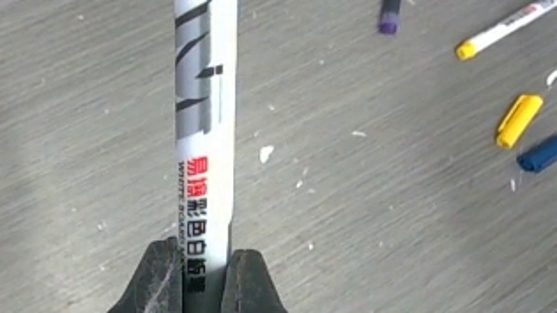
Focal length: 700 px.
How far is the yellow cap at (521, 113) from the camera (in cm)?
49.0
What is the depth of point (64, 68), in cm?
37.4
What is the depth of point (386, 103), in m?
0.439
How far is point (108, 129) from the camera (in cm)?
38.1
